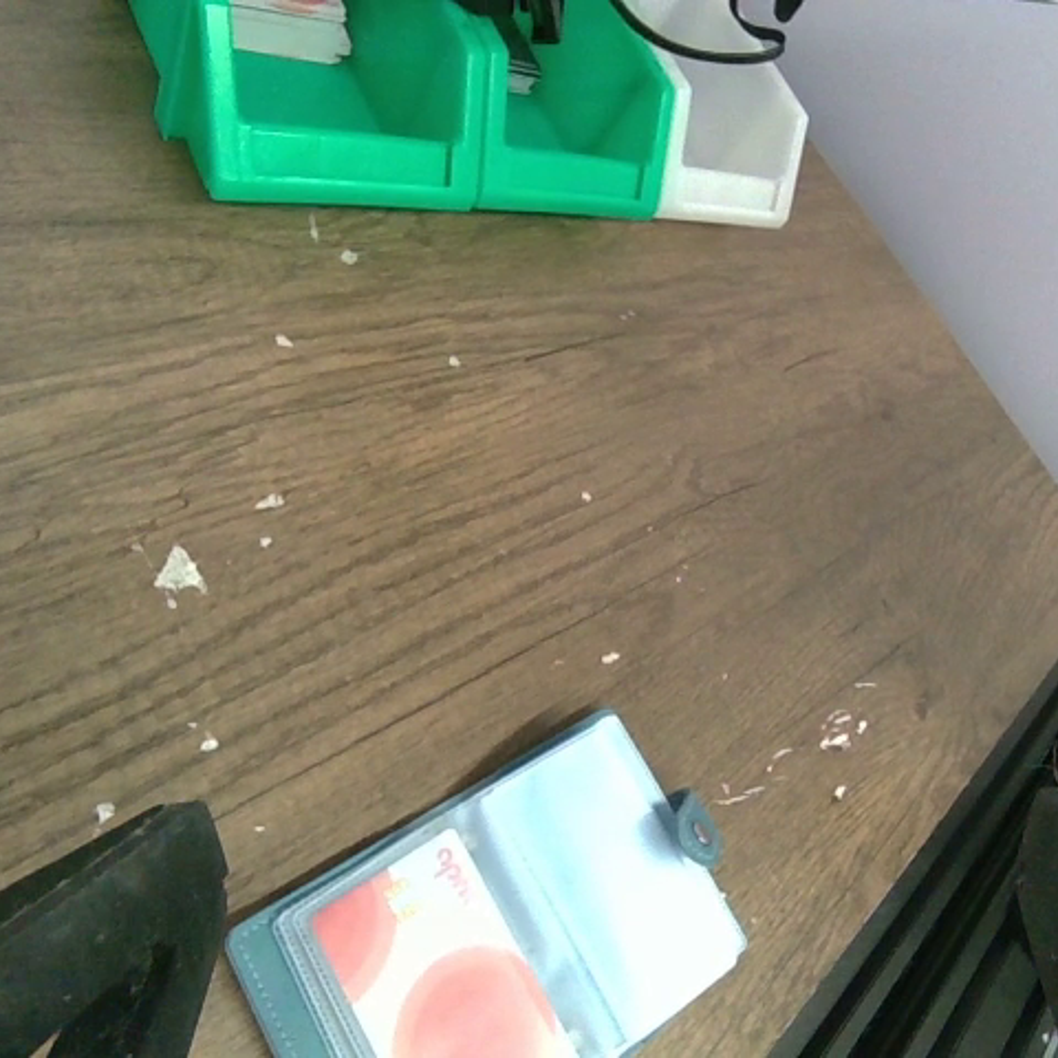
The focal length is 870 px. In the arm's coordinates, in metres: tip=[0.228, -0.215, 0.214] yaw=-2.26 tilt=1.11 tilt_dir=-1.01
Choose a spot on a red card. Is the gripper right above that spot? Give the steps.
Red card: pixel (422, 970)
Going straight down, the gripper lands at: (246, 1001)
Offset right in the image ≈ 0.048 m
Offset up in the image ≈ 0.010 m
Image right, in the arm's axes = (cos(yaw), sin(yaw)) = (cos(-2.26), sin(-2.26)) = (-0.636, -0.772)
Image up, in the arm's axes = (-sin(yaw), cos(yaw)) = (0.772, -0.636)
Move = offset right * image right + offset up * image up = 0.048 * (-0.636, -0.772) + 0.010 * (0.772, -0.636) = (-0.023, -0.043) m
Target = tip + move = (0.228, -0.215) + (-0.023, -0.043) = (0.205, -0.258) m
Length of the move = sqrt((-0.023)^2 + (-0.043)^2) = 0.049 m
Lined up (within 0.02 m)? 0.049 >= 0.02, so no
